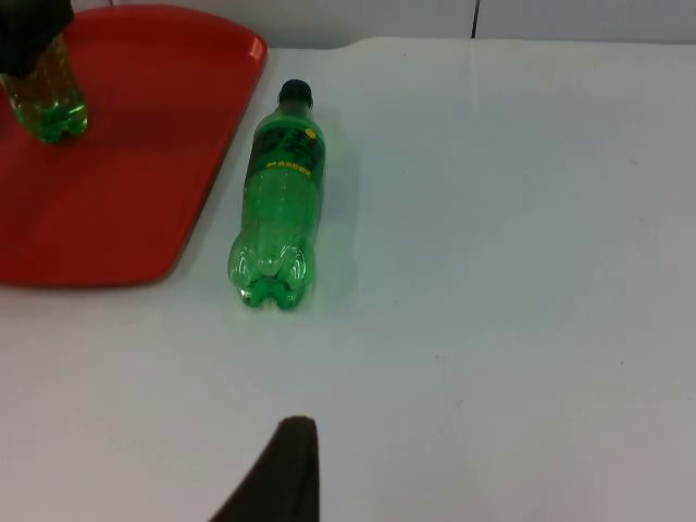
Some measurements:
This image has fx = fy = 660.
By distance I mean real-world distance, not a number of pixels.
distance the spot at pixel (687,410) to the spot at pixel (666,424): 2.0 cm
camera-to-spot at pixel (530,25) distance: 70.5 cm
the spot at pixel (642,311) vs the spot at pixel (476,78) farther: the spot at pixel (476,78)
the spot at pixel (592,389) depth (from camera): 44.3 cm
